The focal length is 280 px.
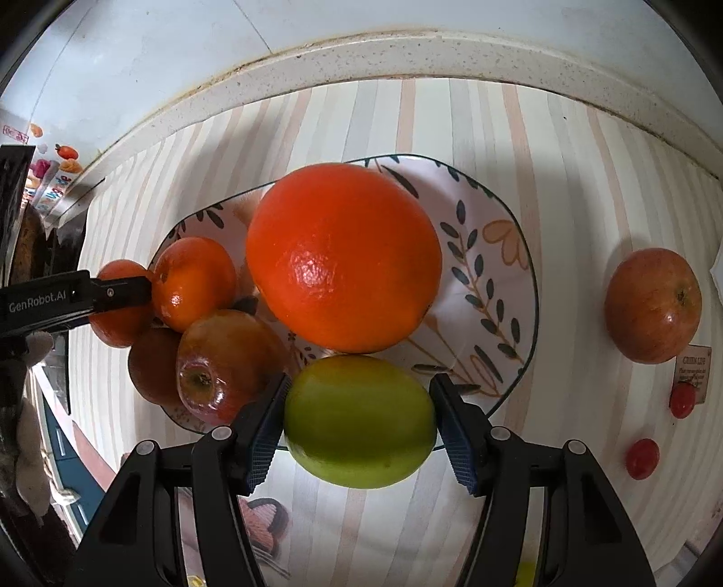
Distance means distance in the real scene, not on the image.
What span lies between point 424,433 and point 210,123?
13.68 inches

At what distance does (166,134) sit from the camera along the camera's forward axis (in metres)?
0.250

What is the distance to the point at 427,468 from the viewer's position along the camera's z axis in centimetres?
14.1

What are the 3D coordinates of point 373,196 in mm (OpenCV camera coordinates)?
(5, -38, 91)

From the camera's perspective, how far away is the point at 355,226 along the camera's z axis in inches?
3.49

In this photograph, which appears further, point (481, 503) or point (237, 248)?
point (237, 248)

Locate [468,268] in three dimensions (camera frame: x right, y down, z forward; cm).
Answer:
(5.8, -2.0, 14.0)

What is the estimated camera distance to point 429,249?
0.098 metres

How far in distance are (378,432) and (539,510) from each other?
150 mm

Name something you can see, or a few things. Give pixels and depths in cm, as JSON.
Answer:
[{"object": "leaf-patterned plate", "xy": [492, 270], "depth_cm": 13.1}, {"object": "large orange", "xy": [343, 257], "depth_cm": 8.9}, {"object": "mandarin", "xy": [194, 281], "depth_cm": 13.7}, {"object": "red apple", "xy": [222, 363], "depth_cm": 11.1}, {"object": "striped cloth", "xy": [564, 180], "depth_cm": 13.9}, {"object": "green apple", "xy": [359, 422], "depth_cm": 8.2}]

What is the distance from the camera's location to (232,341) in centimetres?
11.7

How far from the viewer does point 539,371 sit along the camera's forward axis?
0.133 m

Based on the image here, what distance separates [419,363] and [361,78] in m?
0.240

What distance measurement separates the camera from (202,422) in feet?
0.509

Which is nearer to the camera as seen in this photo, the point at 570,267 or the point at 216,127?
the point at 570,267

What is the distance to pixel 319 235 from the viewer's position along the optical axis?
0.294ft

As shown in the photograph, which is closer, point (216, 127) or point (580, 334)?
point (580, 334)

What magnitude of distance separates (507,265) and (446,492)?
5.32 inches
